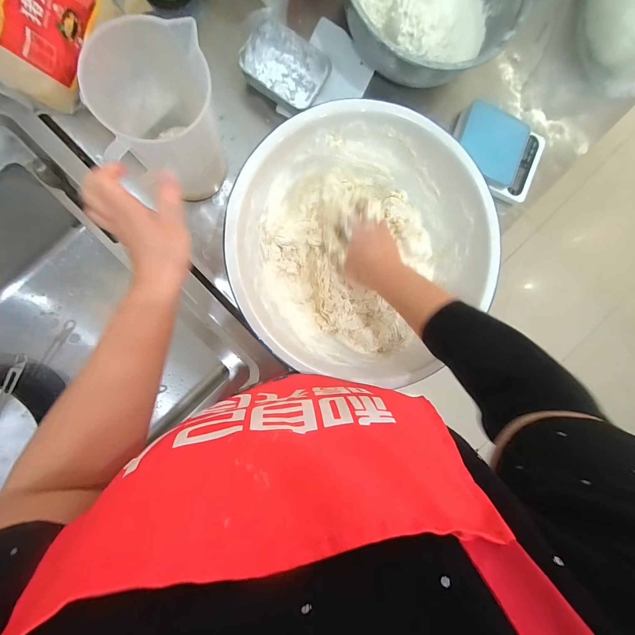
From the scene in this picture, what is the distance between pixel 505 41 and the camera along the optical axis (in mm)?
481

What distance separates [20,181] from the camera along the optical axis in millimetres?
583

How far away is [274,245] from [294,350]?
18.7 centimetres

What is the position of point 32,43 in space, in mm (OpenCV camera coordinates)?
(-377, -361, 398)

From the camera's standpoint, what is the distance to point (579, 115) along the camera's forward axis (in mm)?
644

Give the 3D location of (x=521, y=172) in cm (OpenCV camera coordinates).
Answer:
(40.6, -28.9, 60.1)

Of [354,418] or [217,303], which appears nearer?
[354,418]

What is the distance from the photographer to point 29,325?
2.446ft

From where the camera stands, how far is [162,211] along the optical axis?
297 mm

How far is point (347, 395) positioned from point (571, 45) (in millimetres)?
898

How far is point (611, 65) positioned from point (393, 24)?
0.469 m

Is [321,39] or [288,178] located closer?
[288,178]

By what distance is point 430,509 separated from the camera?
153 millimetres

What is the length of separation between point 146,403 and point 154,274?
0.437ft

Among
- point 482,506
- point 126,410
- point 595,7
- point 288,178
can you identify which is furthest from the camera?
point 595,7

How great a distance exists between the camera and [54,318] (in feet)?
2.447

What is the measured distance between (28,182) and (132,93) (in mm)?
385

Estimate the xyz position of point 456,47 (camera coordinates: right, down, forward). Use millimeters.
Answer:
(257, -499, 556)

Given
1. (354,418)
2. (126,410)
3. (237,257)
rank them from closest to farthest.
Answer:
(354,418) → (126,410) → (237,257)

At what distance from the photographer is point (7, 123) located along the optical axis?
0.486 m

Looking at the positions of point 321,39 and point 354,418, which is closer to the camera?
point 354,418

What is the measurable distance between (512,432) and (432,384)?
0.402 ft

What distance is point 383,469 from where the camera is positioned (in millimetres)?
173
